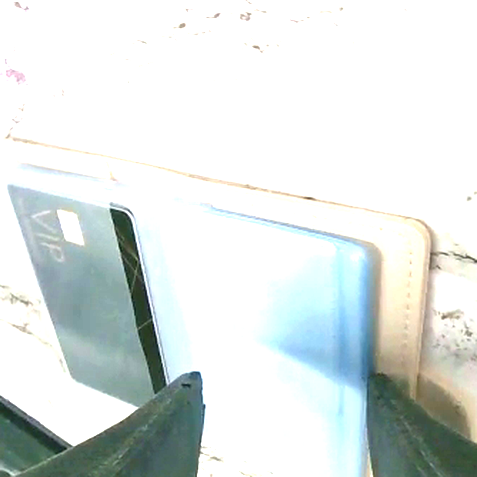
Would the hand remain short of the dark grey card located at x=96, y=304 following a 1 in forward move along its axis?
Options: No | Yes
Yes
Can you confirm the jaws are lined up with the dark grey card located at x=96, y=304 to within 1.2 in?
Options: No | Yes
No
